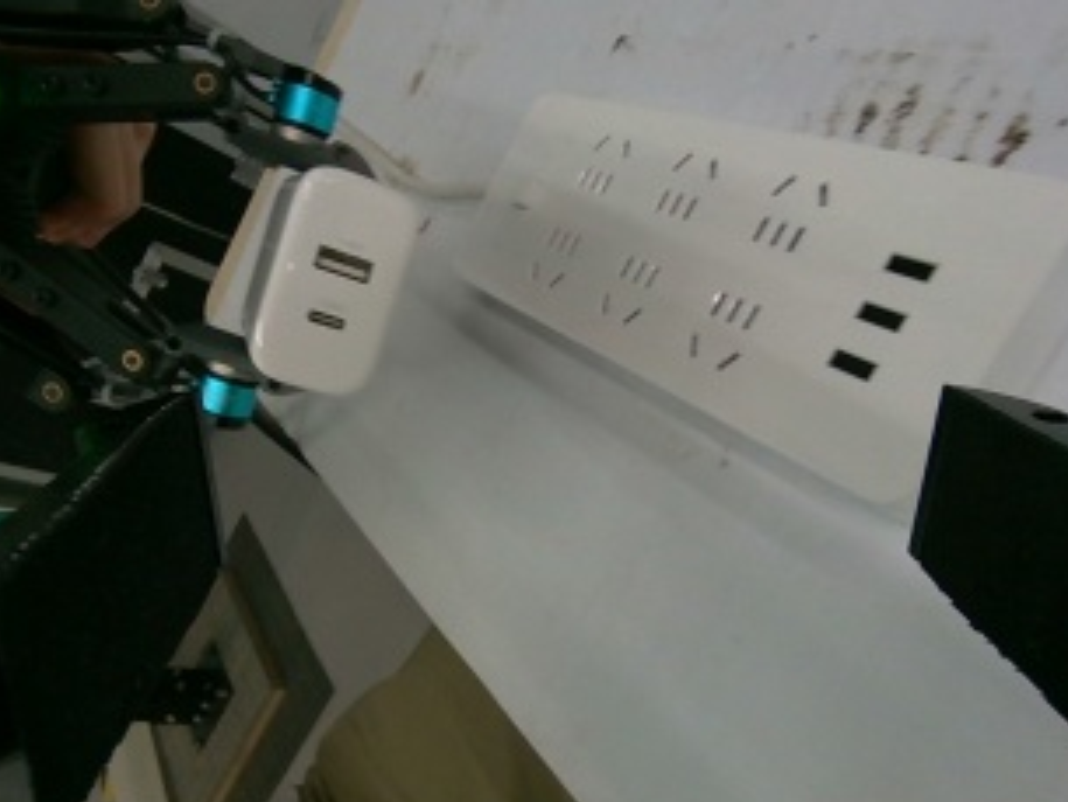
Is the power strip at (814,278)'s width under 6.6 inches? yes
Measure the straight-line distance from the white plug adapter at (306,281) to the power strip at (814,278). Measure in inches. 5.4 inches
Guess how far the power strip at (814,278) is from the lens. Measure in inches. 8.2 inches
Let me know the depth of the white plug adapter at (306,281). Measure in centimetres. 16.3 centimetres
